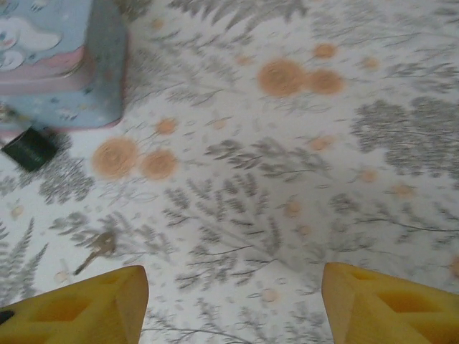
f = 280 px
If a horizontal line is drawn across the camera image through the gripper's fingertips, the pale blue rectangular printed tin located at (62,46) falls above it.
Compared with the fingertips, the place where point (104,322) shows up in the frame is lower.
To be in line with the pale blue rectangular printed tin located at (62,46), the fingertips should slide 12 cm to the left.
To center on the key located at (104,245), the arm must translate left.
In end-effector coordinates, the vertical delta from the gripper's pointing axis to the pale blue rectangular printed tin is 7 cm up.
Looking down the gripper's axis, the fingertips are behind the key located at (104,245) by 11 cm.
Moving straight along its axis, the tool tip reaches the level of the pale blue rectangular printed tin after 15 cm.
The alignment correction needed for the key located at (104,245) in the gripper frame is 10 cm to the left and 8 cm down.
